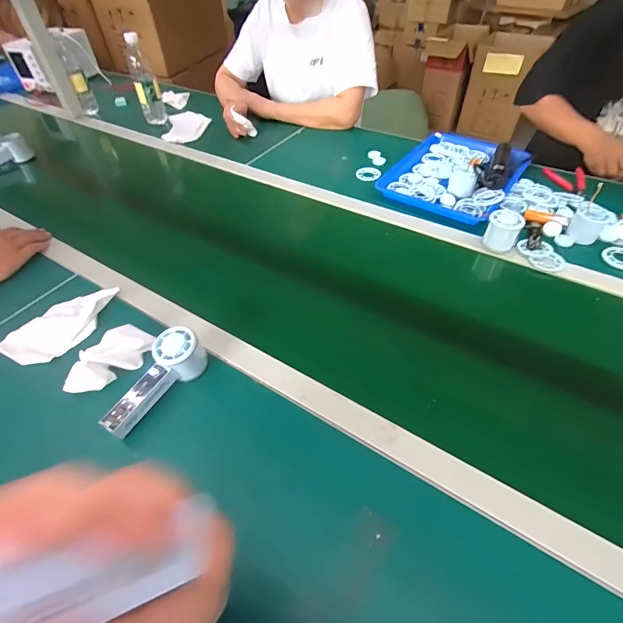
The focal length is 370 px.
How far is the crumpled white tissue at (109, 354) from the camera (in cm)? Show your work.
Opposite edges: (62, 388), (154, 336)
Real size ≈ 15.1 cm
Apparent size = √((154 − 62)² + (388 − 336)²) = 106 px
Depth = focal length × real size ÷ apparent size = 370 × 15.1 ÷ 106 = 52.7 cm
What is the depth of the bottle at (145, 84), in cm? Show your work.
Opposite edges: (128, 32), (159, 125)
Real size ≈ 29.8 cm
Apparent size = √((159 − 128)² + (125 − 32)²) = 98 px
Depth = focal length × real size ÷ apparent size = 370 × 29.8 ÷ 98 = 112.5 cm
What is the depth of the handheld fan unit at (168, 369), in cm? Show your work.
Opposite edges: (99, 422), (199, 340)
Real size ≈ 16.8 cm
Apparent size = √((199 − 99)² + (422 − 340)²) = 129 px
Depth = focal length × real size ÷ apparent size = 370 × 16.8 ÷ 129 = 48.2 cm
